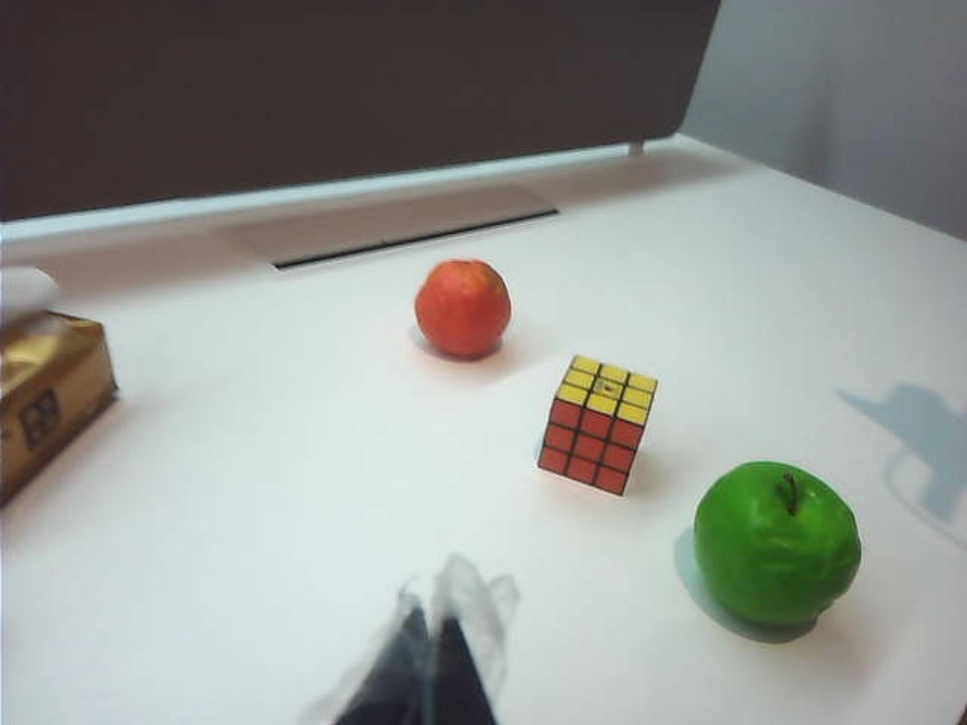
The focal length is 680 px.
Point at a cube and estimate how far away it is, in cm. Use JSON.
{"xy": [600, 425], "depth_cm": 41.1}
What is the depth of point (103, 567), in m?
0.336
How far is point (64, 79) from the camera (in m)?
0.532
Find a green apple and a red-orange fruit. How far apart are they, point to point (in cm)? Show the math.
Green apple: pixel (778, 546), depth ≈ 32.9 cm
Red-orange fruit: pixel (464, 307), depth ≈ 50.0 cm
Difference in the image plane ≈ 20.4 cm
Depth difference = 50.0 - 32.9 = 17.1 cm
Distance = √(difference in the image plane² + depth difference²) = √(20.4² + 17.1²) = 26.6 cm
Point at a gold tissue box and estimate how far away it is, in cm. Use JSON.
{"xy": [46, 399], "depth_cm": 37.0}
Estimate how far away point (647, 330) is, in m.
0.621
